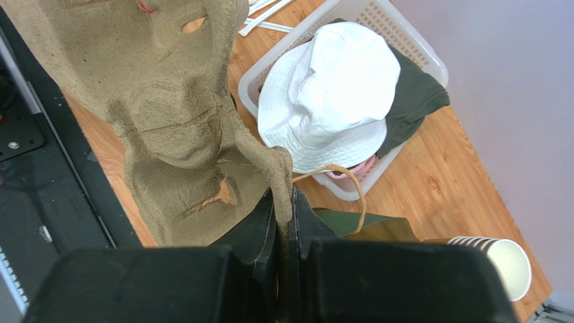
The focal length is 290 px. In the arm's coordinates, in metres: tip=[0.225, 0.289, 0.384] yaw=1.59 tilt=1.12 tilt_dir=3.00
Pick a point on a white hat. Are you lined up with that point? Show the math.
White hat: pixel (328, 91)
Where the gripper would land, going straight down: (219, 213)
Offset right in the image ≈ 0.108 m
Offset up in the image ≈ 0.144 m
Image right, in the arm's axes = (cos(yaw), sin(yaw)) = (cos(1.59), sin(1.59)) = (-0.019, 1.000)
Image up, in the arm's axes = (-sin(yaw), cos(yaw)) = (-1.000, -0.019)
Move = offset right * image right + offset up * image up = 0.108 * (-0.019, 1.000) + 0.144 * (-1.000, -0.019) = (-0.146, 0.105) m
Target = tip + move = (0.225, 0.289) + (-0.146, 0.105) = (0.079, 0.394) m
Distance to move = sqrt((-0.146)^2 + 0.105^2) = 0.180 m
Lined up (within 0.02 m)? 0.180 >= 0.02, so no
